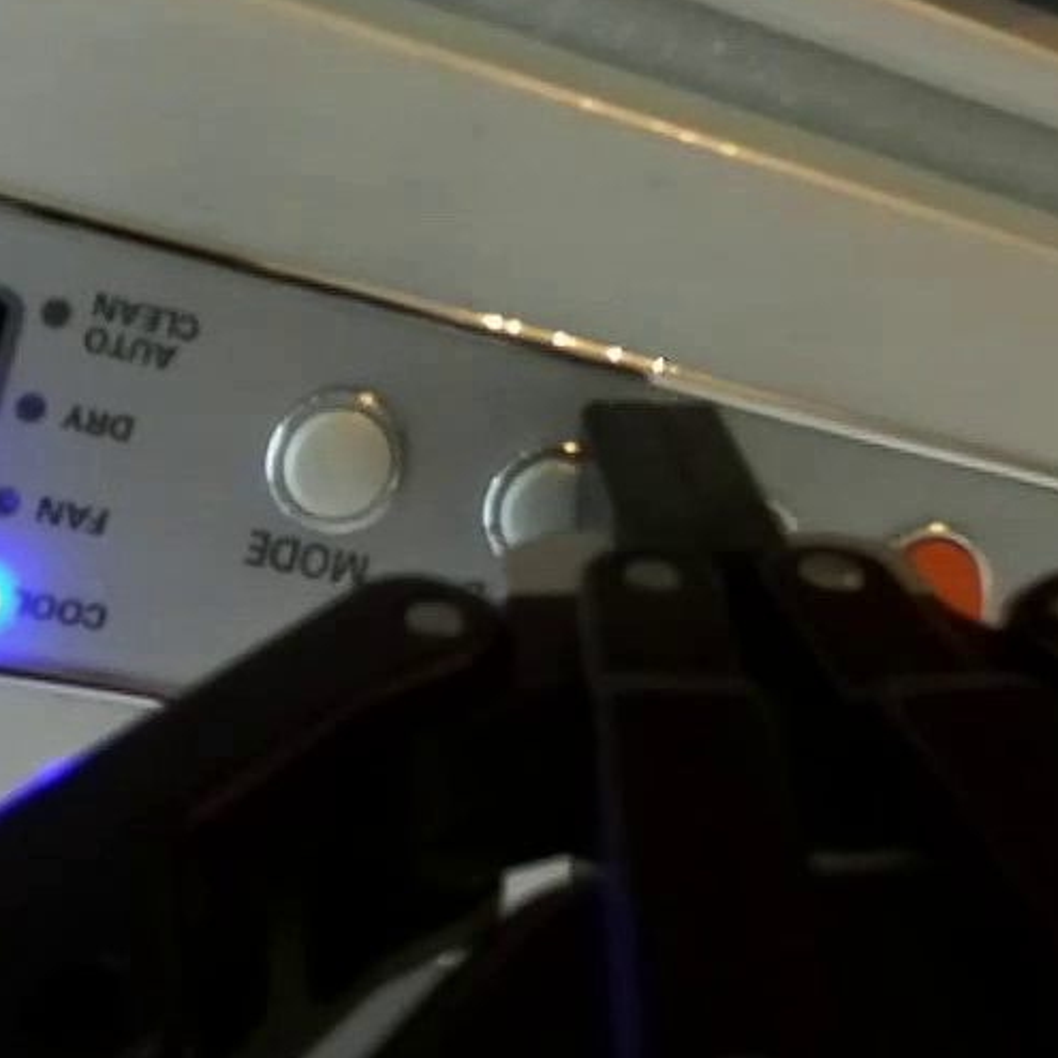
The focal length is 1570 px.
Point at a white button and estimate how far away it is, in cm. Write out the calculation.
Location: (336, 452)
Opposite edges: (336, 394), (336, 529)
Size in pixels = 529 - 394 = 135 px
Physical size ≈ 1.5 cm
Depth = focal length * physical size / size in pixels = 1570 * 1.5 / 135 = 17.4 cm
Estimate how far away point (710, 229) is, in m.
0.176
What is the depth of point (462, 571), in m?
0.176
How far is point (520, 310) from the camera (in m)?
0.172
